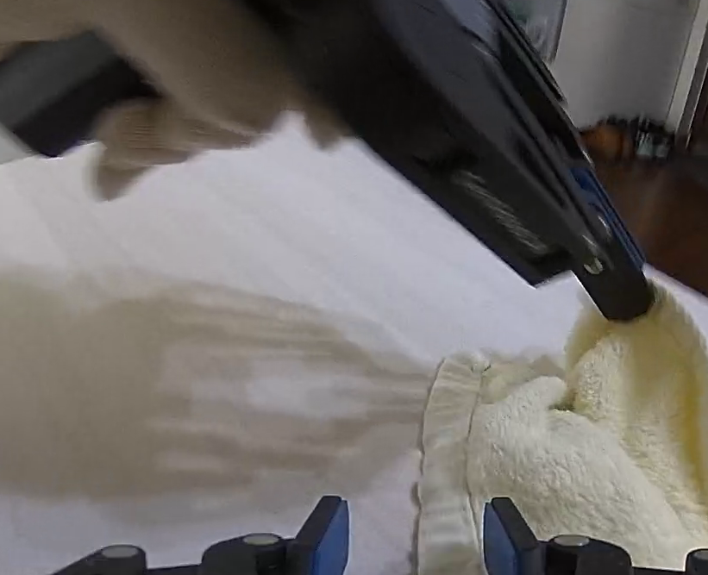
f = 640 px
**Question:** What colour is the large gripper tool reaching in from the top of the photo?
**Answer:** Mostly black

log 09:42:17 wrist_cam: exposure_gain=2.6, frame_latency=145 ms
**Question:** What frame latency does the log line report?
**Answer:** The log line reports a frame latency of 145 ms.

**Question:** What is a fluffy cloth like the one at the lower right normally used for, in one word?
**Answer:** Drying

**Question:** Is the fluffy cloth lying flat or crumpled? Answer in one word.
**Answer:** Crumpled

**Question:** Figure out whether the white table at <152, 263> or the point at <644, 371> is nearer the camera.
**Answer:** the point at <644, 371>

